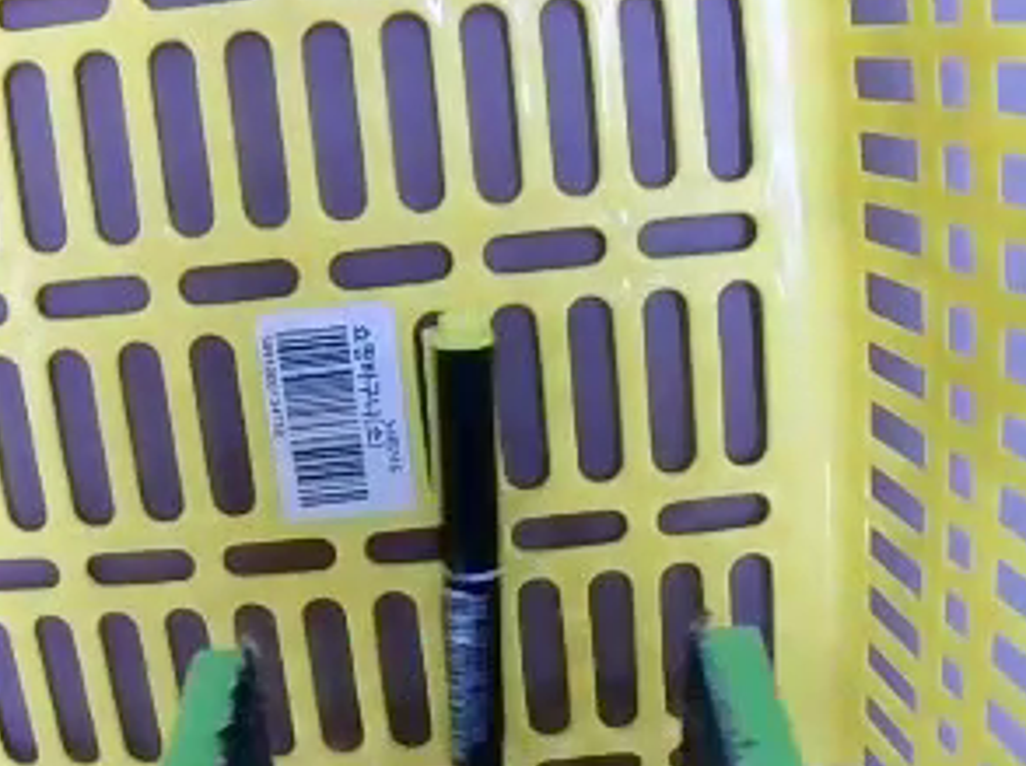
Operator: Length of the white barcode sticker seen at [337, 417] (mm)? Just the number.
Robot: 39
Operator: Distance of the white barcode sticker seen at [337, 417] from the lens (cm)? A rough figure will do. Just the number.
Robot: 23
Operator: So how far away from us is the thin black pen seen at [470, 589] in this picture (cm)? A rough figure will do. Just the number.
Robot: 22
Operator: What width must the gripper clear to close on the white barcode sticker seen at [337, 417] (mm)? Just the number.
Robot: 25
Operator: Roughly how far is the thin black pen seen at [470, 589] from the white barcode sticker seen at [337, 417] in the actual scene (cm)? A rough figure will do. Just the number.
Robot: 4
